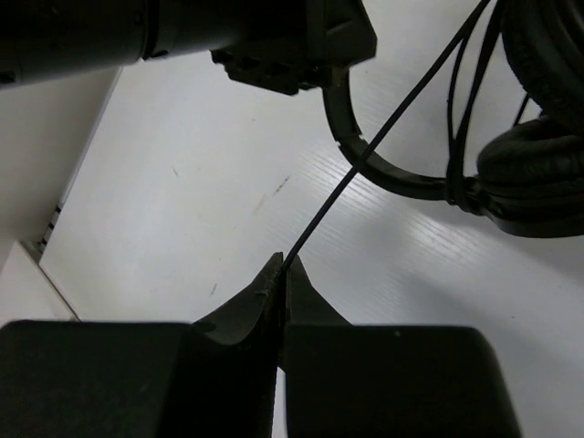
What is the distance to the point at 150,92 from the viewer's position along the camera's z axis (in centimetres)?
45.6

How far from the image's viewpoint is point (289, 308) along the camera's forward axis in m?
0.09

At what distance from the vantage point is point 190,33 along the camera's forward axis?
119 mm

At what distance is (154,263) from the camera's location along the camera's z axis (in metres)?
0.42

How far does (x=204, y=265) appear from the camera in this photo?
38.3 cm

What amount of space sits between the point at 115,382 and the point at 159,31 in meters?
0.11

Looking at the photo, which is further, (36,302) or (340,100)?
(36,302)

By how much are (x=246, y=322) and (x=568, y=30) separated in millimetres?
134

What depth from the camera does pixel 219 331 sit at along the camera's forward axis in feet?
0.24

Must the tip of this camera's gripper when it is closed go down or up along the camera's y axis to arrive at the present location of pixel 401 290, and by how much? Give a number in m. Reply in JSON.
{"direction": "down", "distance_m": 0.040}

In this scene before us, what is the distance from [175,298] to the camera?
0.40m

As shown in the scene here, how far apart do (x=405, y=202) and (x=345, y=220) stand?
54 mm

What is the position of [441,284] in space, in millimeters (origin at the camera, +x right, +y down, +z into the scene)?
(108, 52, 273)

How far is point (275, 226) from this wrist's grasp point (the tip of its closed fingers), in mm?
200

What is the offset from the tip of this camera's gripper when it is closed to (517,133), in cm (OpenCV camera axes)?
(10.0, -5.5, 0.5)

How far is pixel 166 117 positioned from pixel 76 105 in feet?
0.61

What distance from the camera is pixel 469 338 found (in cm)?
3.3

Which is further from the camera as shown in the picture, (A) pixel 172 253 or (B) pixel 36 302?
(B) pixel 36 302

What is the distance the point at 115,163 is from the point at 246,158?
8.51 inches

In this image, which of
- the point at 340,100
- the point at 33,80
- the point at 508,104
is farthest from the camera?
the point at 508,104

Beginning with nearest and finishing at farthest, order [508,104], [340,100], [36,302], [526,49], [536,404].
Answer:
[526,49] < [340,100] < [536,404] < [508,104] < [36,302]

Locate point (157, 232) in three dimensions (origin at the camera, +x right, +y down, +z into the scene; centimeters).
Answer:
(-16.9, 1.9, 42.3)

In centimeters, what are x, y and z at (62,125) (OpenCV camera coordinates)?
(-34.7, -13.3, 51.7)

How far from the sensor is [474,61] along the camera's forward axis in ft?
0.91

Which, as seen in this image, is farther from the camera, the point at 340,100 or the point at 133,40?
the point at 340,100

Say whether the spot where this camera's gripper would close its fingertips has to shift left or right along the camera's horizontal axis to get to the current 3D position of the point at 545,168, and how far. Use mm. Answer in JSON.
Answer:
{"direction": "right", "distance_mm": 99}

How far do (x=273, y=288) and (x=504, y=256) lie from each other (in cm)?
21.6
